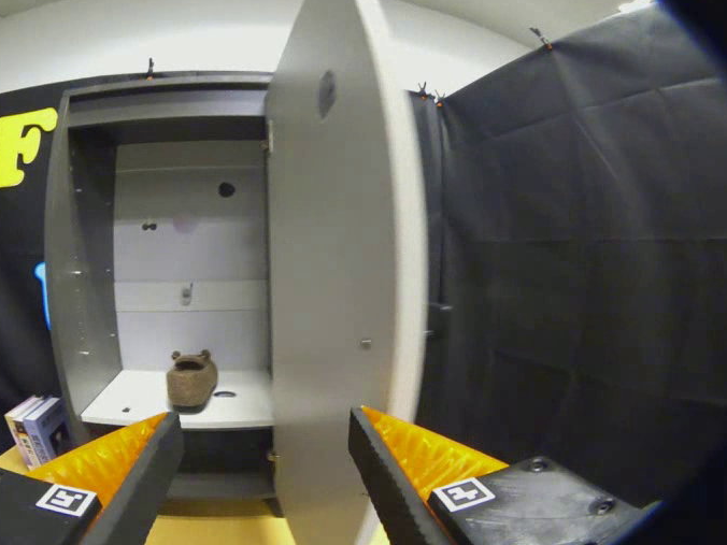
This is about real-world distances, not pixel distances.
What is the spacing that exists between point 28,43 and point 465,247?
200.2cm

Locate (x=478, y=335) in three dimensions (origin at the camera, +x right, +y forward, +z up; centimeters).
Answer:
(38.1, 109.3, -22.9)

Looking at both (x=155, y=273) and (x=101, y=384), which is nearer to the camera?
(x=101, y=384)

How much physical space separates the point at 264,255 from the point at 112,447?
27.37 inches

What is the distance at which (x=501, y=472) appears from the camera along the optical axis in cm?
8.5

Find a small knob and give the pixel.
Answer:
(365, 343)

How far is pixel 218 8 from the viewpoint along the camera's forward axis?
94.6 cm

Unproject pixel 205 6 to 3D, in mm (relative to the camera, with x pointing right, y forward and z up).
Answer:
(-524, 926, 1253)

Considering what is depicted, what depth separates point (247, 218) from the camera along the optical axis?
74.8 centimetres

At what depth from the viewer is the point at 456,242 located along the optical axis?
3.835 feet

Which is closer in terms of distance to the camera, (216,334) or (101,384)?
(101,384)

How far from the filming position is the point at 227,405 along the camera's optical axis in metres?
0.552

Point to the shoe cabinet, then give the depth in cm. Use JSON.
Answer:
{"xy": [76, 296], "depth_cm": 45.3}

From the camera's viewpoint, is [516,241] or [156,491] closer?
[156,491]

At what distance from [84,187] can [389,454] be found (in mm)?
685

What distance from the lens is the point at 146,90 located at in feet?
1.494

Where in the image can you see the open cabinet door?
(340,296)

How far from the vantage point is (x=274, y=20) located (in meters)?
1.033

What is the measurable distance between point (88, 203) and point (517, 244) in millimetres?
1077

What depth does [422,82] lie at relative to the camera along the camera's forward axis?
120.4 cm
